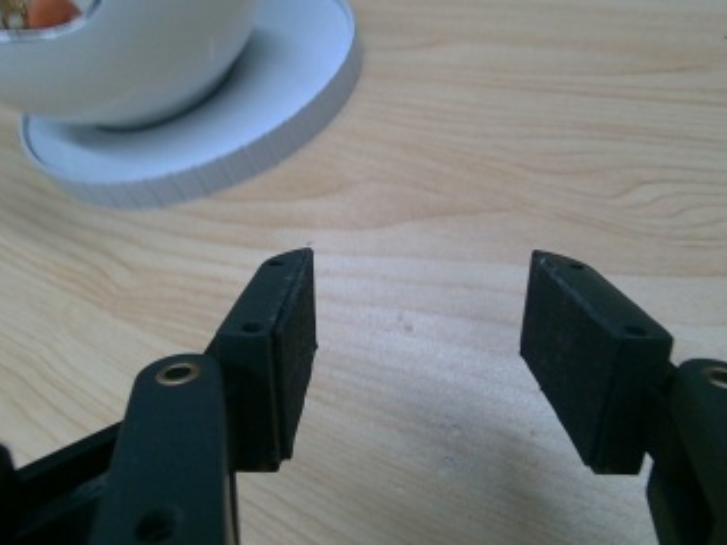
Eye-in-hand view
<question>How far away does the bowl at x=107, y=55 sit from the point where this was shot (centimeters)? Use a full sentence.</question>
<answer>The bowl at x=107, y=55 is at a depth of 16.6 centimetres.</answer>
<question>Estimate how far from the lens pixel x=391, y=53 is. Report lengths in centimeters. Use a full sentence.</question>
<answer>The image puts pixel x=391, y=53 at a depth of 23.9 centimetres.</answer>
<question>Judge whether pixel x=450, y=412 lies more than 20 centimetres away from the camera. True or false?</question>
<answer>false</answer>
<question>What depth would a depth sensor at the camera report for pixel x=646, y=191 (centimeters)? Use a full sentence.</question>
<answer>The depth of pixel x=646, y=191 is 16.2 centimetres.</answer>
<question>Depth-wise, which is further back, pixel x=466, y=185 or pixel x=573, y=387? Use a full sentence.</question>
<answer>Of pixel x=466, y=185 and pixel x=573, y=387, the more distant from the viewpoint is pixel x=466, y=185.</answer>
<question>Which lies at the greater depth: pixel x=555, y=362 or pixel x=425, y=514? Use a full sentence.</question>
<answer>In terms of distance to the camera, between pixel x=555, y=362 and pixel x=425, y=514 the larger belongs to pixel x=425, y=514.</answer>
